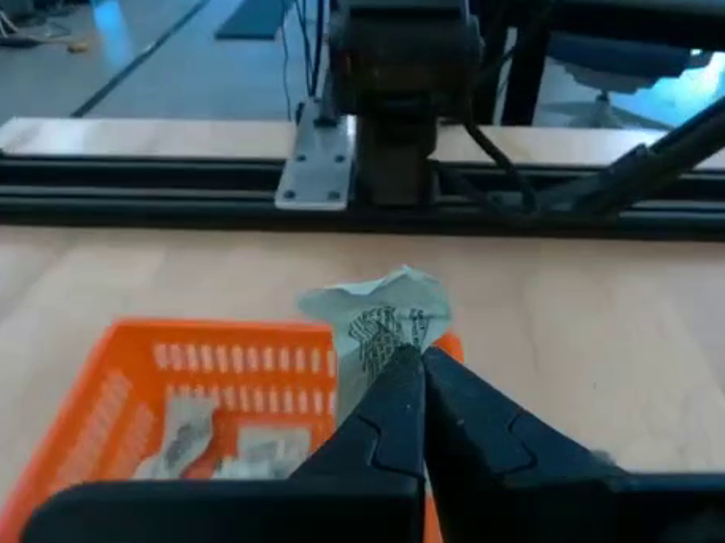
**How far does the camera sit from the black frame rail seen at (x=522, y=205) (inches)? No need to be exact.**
around 14 in

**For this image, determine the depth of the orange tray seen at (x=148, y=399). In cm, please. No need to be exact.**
around 23 cm

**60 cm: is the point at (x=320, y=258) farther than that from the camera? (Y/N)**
N

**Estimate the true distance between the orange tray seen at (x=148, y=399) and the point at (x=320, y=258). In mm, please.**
around 144 mm

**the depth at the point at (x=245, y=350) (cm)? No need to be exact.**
around 22 cm

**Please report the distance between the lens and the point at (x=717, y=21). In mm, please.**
around 597 mm

